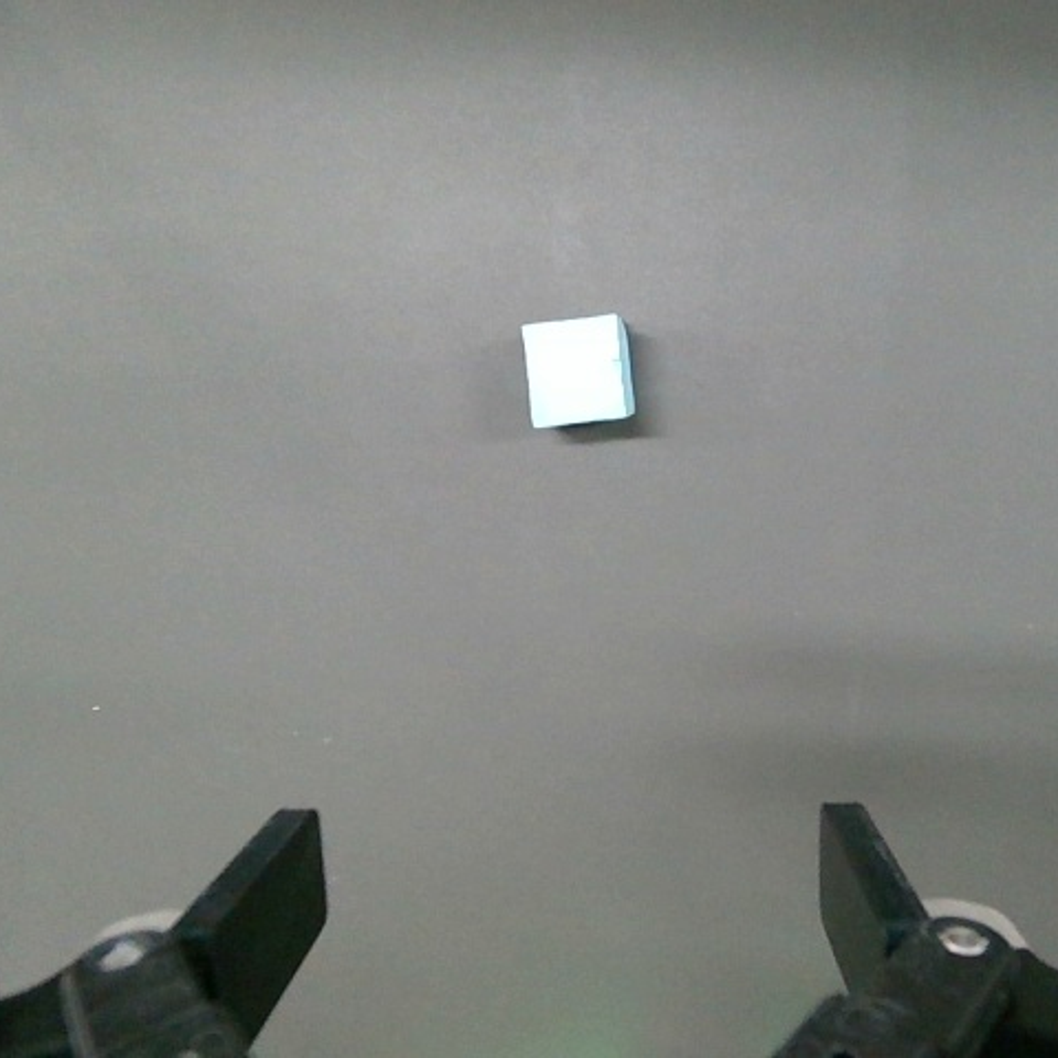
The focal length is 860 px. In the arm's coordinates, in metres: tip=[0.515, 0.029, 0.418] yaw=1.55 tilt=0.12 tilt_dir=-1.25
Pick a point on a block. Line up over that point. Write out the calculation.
Block: pixel (574, 358)
Where the gripper would land: (686, 549)
Error right in the picture ≈ -0.064 m
Error up in the picture ≈ 0.125 m
Picture right, in the arm's axes = (cos(yaw), sin(yaw)) = (cos(1.55), sin(1.55)) = (0.021, 1.000)
Picture up, in the arm's axes = (-sin(yaw), cos(yaw)) = (-1.000, 0.021)
Move = error right × picture right + error up × picture up = -0.064 × (0.021, 1.000) + 0.125 × (-1.000, 0.021) = (-0.126, -0.061) m
New position = tip + move = (0.515, 0.029) + (-0.126, -0.061) = (0.389, -0.032) m
Length of the move = √((-0.126)² + (-0.061)²) = 0.140 m
Already lined up (within 0.02 m)? 0.140 ≥ 0.02, so no
